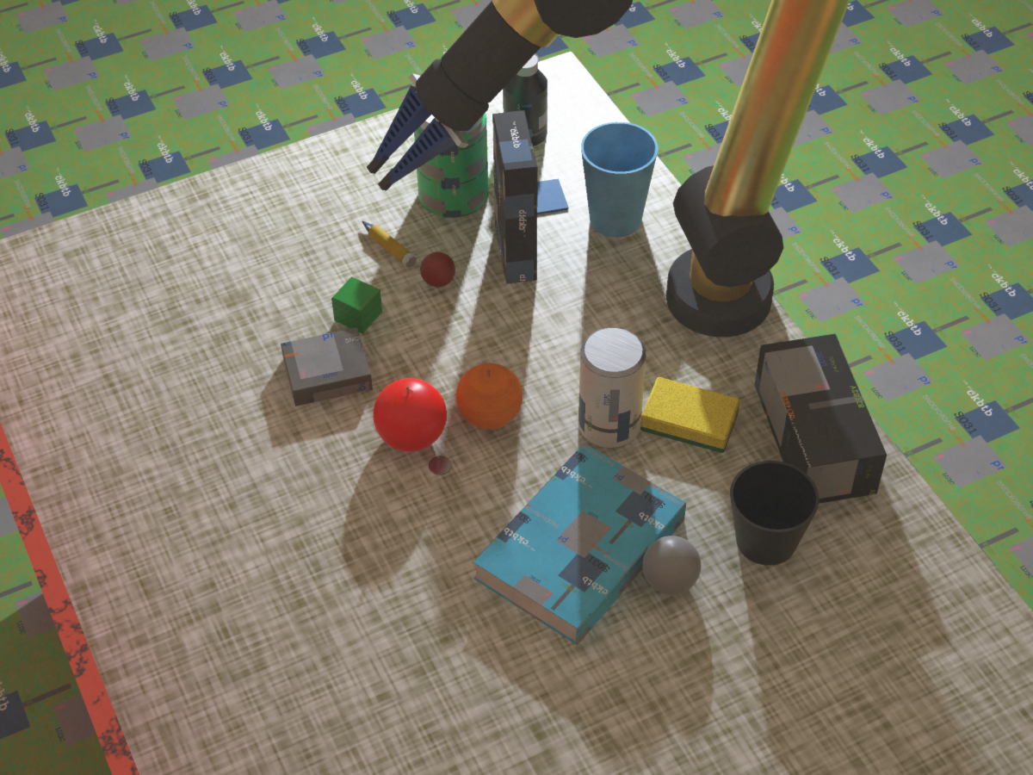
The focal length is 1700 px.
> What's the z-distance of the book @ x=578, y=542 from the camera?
167 cm
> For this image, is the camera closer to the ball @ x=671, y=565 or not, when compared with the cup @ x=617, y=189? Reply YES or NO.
YES
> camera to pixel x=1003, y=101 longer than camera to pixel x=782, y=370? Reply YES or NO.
YES
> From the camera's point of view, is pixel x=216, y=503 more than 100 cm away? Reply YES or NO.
YES
